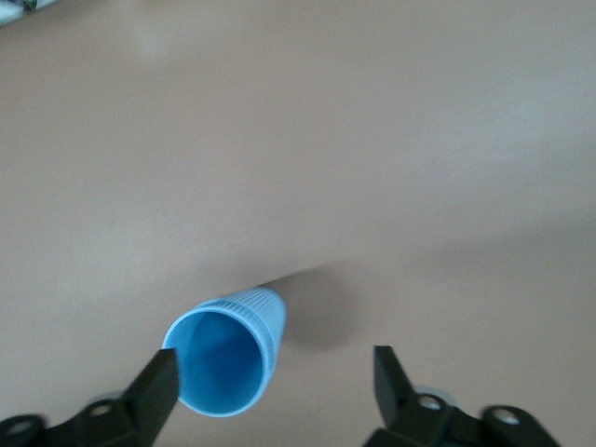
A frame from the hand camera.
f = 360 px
1. Checking: how far is the point at column 508, row 200 from my camera right now? Give it in centimetres. Just the number.
34.2
2. what depth is the point at column 331, row 336 at
Give it in centimetres. Just the number.
38.0
3. The point at column 562, row 47 is how far from the camera? Give it in centimetres. Just the number.
32.7
4. Where along the depth axis is the point at column 242, row 124, counting from the camera? Give it in centimetres. Just the number.
38.3
5. Distance between the point at column 566, row 416 and the point at column 562, row 47 please
Give it in centimetres. Just the number.
34.8
6. Checking: how far is the point at column 42, row 325 from my camera right now? Give it in centimetres. Just the number.
43.9
